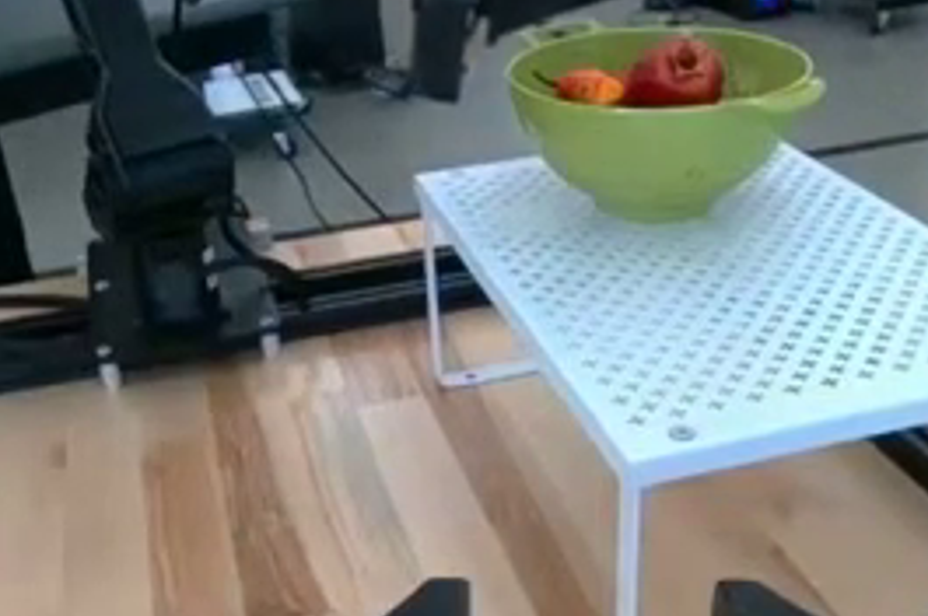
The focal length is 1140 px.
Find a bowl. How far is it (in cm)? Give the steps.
Position in the image: (649, 159)
Endpoints: (518, 121), (788, 128)
Size in pixels = sqrt((788 - 518)^2 + (128 - 121)^2) = 270 px
Actual size: about 12.8 cm
Distance from the camera = focal length * actual size / size in pixels = 1140 * 12.8 / 270 = 54.0 cm
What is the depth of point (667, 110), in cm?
51.0
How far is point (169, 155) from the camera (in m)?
0.69
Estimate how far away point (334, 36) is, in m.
4.06
